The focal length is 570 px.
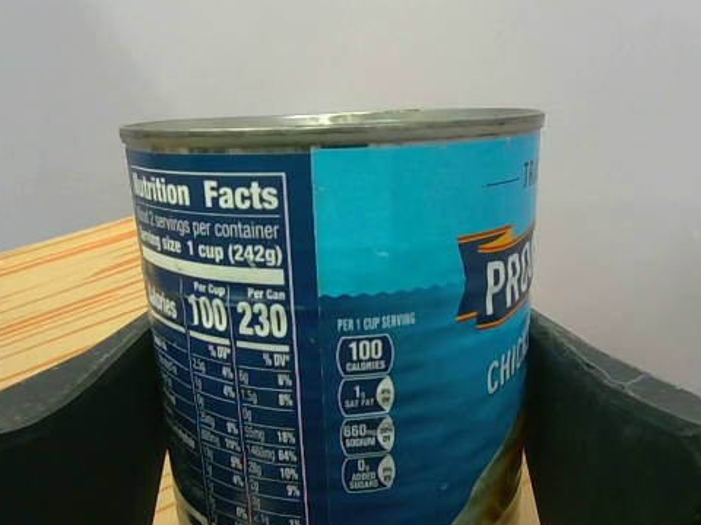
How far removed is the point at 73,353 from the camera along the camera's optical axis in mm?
247

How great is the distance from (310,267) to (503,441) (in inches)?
2.12

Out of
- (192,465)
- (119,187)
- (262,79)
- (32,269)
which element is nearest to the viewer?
(192,465)

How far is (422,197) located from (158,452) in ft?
0.271

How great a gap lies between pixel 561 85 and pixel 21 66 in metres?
0.484

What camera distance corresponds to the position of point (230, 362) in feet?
0.301

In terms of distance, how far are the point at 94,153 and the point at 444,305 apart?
20.61 inches

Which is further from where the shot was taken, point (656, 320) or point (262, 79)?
point (262, 79)

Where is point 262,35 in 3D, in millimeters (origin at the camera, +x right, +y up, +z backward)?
(-60, 153, -382)

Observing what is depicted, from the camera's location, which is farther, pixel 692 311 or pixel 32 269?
pixel 692 311

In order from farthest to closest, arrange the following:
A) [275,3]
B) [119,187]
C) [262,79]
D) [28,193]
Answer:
[28,193] → [119,187] → [262,79] → [275,3]

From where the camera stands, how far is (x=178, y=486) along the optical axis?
0.114 m

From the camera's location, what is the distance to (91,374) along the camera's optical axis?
97 mm

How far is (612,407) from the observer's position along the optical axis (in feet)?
0.287

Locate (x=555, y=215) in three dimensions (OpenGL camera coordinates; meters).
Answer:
(0.125, 0.029, -0.345)

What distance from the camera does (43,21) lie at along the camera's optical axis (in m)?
0.482

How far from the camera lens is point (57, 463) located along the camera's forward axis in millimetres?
83

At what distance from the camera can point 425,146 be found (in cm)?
8.3

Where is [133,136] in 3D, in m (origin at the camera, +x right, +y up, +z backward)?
(-0.036, 0.021, -0.094)

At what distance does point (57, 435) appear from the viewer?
82mm

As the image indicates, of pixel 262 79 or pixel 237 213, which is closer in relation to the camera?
pixel 237 213

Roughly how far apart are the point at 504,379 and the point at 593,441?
0.058ft
